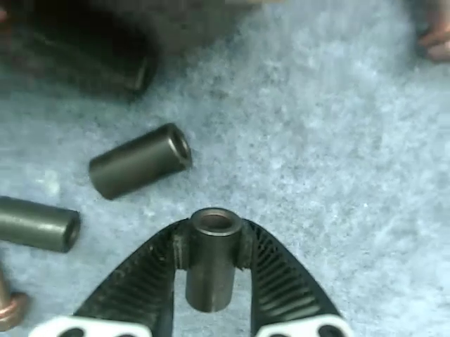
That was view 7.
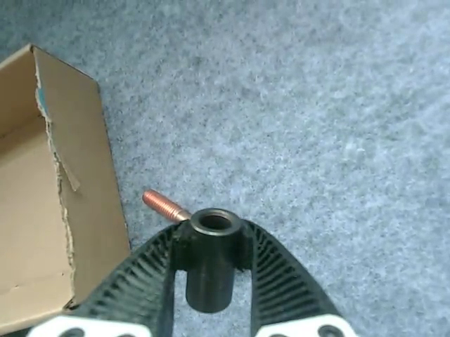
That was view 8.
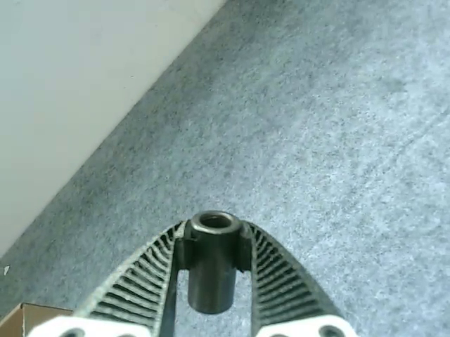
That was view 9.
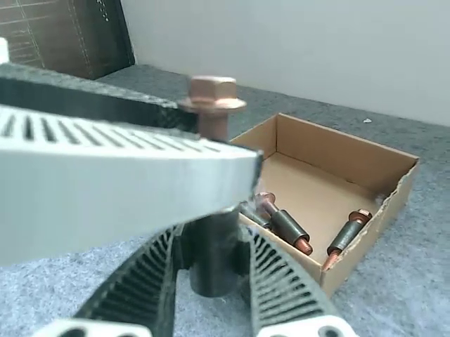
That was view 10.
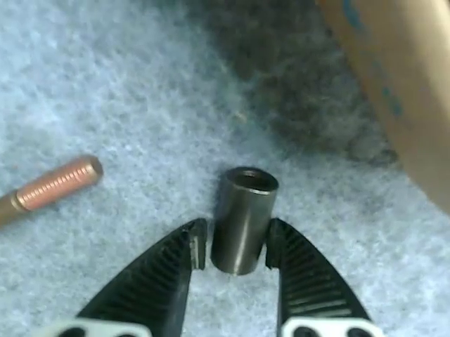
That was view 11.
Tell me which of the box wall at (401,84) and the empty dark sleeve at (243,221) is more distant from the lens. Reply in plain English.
Comparing how far the box wall at (401,84) and the empty dark sleeve at (243,221) are from the camera, the farther is the empty dark sleeve.
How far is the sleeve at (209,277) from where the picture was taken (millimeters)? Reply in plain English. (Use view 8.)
The sleeve at (209,277) has a depth from the camera of 113 mm.
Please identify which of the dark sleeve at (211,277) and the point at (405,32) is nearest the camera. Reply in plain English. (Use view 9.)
Of the dark sleeve at (211,277) and the point at (405,32), the one in front from the camera's view is the dark sleeve at (211,277).
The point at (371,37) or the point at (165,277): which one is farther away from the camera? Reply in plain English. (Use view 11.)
In terms of distance to the camera, between the point at (371,37) and the point at (165,277) the larger belongs to the point at (165,277).
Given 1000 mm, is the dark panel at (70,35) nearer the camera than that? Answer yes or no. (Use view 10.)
Yes
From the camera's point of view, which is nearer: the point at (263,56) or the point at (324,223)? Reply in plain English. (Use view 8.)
Looking at the point at (263,56) and the point at (324,223), what sits nearer the lens is the point at (324,223).
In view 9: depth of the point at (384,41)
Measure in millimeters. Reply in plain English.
The point at (384,41) lies at roughly 250 mm from the camera.
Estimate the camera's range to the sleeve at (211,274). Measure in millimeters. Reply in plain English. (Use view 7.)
Measured from the camera, the sleeve at (211,274) is 113 mm away.
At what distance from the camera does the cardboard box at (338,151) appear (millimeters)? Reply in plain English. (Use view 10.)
From where the picture was taken, the cardboard box at (338,151) is about 322 mm away.
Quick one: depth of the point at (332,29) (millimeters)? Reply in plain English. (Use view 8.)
The point at (332,29) has a depth from the camera of 172 mm.
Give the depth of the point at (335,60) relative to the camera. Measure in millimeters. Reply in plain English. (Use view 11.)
From where the picture was taken, the point at (335,60) is about 96 mm away.
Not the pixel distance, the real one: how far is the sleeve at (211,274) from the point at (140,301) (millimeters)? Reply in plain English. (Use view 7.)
The distance separating the sleeve at (211,274) and the point at (140,301) is roughly 35 mm.
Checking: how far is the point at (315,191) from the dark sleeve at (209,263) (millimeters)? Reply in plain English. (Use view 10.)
The real-world distance between the point at (315,191) and the dark sleeve at (209,263) is approximately 229 mm.
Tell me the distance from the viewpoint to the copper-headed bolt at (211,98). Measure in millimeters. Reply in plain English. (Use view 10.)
The copper-headed bolt at (211,98) is at a depth of 101 mm.
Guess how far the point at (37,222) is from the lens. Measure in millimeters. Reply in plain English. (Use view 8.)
The camera is separated from the point at (37,222) by 233 mm.
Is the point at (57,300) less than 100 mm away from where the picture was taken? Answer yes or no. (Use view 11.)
No
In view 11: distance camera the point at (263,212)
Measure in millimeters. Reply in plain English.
The distance between the lens and the point at (263,212) is 102 mm.
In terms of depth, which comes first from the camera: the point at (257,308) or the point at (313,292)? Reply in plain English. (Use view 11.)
Measured from the camera, the closer of the point at (257,308) and the point at (313,292) is the point at (313,292).
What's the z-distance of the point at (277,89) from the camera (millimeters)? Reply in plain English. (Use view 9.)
The camera is separated from the point at (277,89) by 289 mm.
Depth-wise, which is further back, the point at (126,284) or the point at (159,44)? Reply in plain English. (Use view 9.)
Comparing how far the point at (126,284) and the point at (159,44) are from the camera, the farther is the point at (159,44).
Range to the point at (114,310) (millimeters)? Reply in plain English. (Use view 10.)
By my estimate, the point at (114,310) is 79 mm from the camera.
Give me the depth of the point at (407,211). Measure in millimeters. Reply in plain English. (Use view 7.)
The distance between the camera and the point at (407,211) comes out to 133 mm.
